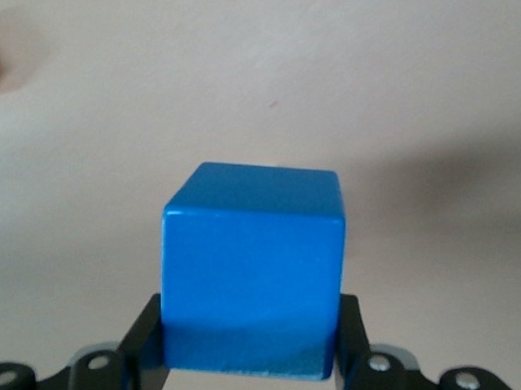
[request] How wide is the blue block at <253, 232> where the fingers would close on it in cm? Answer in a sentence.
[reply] The blue block at <253, 232> is approximately 5.1 cm in width.
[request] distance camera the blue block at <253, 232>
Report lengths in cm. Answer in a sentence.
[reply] From the lens, the blue block at <253, 232> is about 13.6 cm away.
